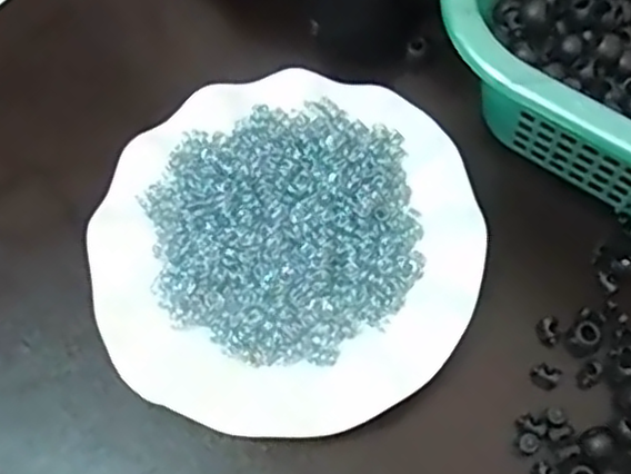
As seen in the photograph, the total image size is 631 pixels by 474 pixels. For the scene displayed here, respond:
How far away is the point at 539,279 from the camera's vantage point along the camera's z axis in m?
0.363

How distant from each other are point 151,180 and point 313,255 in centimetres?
9.1

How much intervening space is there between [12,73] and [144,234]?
0.467ft

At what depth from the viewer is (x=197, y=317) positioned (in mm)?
355

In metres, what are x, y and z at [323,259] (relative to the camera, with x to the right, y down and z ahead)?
(0.004, 0.011, 0.359)

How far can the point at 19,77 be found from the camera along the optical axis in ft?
1.411

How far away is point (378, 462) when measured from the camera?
0.346 m

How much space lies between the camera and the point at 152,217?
0.371m

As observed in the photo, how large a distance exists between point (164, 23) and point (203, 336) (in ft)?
0.671

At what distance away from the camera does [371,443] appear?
1.143 feet

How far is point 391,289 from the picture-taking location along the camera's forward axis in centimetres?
35.6

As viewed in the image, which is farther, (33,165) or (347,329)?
(33,165)

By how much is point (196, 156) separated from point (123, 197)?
4.1cm

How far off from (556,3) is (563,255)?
0.125 meters

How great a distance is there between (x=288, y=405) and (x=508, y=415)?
0.106m

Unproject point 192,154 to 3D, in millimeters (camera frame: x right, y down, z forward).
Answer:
(-62, -42, 381)

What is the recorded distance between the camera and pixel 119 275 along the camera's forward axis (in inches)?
14.13

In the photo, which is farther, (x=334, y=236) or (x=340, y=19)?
(x=340, y=19)

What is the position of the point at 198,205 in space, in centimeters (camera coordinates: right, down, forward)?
(-5.8, -1.6, 37.2)

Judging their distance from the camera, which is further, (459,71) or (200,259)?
(459,71)

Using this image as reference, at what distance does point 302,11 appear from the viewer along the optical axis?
424 millimetres
